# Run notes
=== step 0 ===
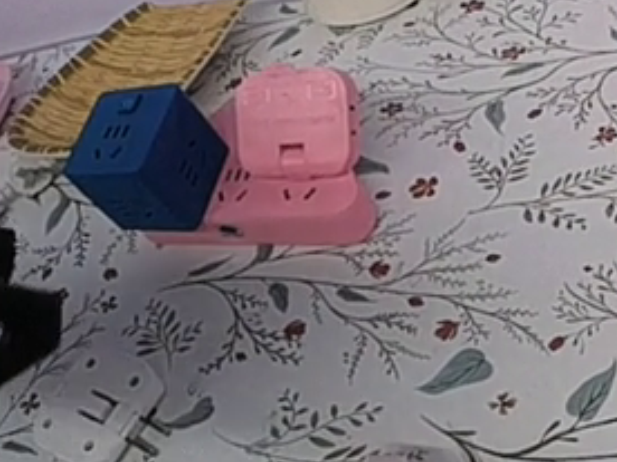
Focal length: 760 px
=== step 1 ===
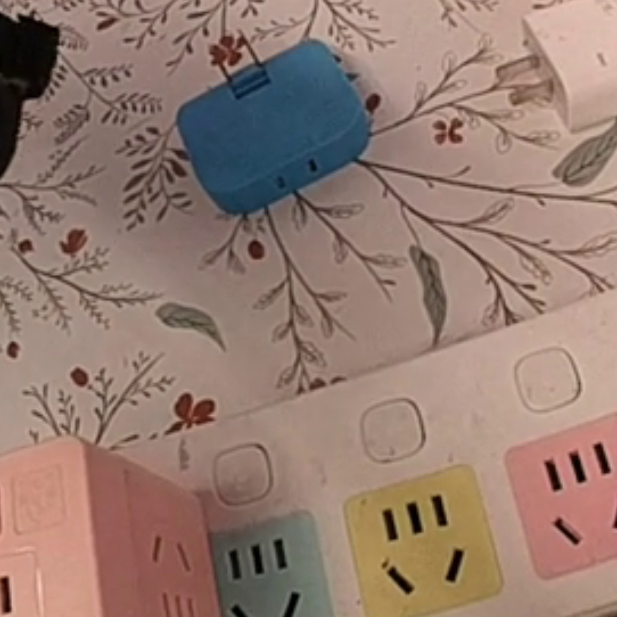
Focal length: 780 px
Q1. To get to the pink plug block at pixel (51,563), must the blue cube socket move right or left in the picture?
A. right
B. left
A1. B. left

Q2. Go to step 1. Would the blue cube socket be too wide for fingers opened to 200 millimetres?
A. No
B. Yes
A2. A. No

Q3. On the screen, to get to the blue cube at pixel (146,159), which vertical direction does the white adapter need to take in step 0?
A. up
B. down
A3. A. up

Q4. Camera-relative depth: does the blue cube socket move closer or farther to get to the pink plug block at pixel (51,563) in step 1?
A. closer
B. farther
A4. A. closer

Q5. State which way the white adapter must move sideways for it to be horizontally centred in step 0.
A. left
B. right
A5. B. right

